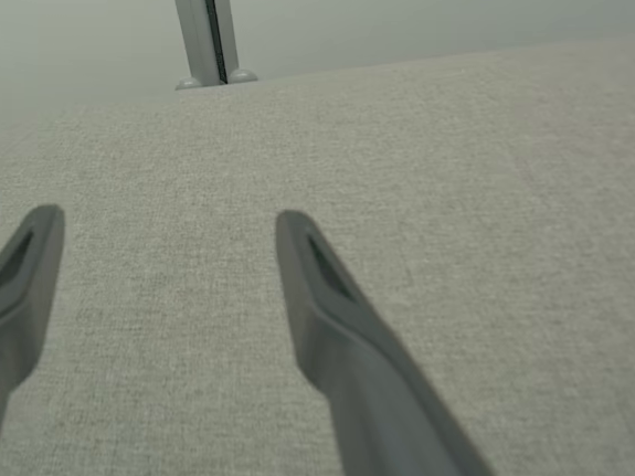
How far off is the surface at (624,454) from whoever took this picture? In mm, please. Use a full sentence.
Along the camera's viewing axis, the surface at (624,454) is 181 millimetres out.

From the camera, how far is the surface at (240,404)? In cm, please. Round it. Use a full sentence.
The surface at (240,404) has a depth from the camera of 19 centimetres.

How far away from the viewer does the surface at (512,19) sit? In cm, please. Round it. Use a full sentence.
The surface at (512,19) has a depth from the camera of 66 centimetres.

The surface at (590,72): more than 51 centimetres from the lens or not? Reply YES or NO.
NO

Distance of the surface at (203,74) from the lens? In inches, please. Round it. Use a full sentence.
Along the camera's viewing axis, the surface at (203,74) is 26 inches out.

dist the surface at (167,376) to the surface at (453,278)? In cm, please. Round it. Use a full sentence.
The distance separating the surface at (167,376) and the surface at (453,278) is roughly 12 centimetres.

